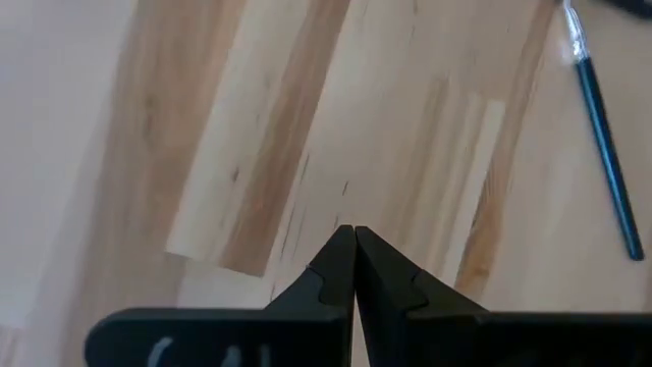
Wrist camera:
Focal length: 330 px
Estimate the real-world distance between the spot at pixel column 21, row 113 and the spot at pixel column 518, row 16.

Approx. 22.9 cm.

Estimate the extra distance from the camera to the spot at pixel column 21, row 113 compared with the spot at pixel column 370, row 335.

Approx. 5.2 cm.

how far away is the spot at pixel column 250, row 16 from the spot at pixel column 16, row 270

Approx. 14.5 cm.

